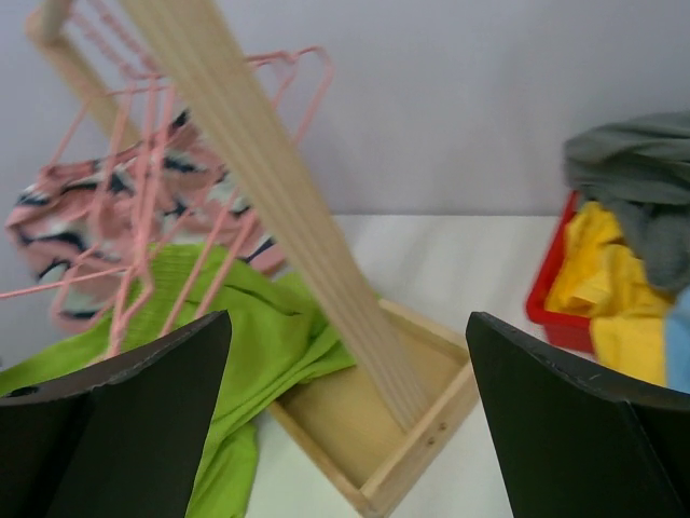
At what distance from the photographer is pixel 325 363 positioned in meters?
0.577

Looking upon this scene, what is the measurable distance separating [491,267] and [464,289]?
61 millimetres

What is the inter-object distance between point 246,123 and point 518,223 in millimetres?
584

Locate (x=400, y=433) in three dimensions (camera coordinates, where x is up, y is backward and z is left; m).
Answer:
(-0.239, -0.533, -0.068)

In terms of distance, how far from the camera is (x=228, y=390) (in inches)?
20.54

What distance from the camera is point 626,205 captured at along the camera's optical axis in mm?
552

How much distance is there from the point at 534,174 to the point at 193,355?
2.265 ft

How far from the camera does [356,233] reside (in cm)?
91.8

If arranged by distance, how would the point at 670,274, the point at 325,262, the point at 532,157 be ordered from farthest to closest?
the point at 532,157, the point at 670,274, the point at 325,262

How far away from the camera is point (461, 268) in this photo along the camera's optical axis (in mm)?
714

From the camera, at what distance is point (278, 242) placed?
1.045 feet

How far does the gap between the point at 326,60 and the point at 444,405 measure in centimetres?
56.8

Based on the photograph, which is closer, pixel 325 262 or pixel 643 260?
pixel 325 262

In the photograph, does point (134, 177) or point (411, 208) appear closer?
point (134, 177)

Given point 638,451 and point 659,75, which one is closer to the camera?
point 638,451

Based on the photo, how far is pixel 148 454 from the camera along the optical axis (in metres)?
0.100

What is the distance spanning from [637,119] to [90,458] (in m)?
0.659

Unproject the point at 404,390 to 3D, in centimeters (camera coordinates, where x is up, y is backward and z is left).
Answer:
(-15.7, -45.9, -6.3)

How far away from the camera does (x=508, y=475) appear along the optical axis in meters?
0.118

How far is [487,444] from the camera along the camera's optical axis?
0.487 meters

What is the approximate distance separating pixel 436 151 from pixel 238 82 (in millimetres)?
549

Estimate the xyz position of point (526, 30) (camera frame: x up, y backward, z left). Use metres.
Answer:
(0.279, -0.548, -0.233)

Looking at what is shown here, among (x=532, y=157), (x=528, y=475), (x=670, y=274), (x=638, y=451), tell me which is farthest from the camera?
(x=532, y=157)
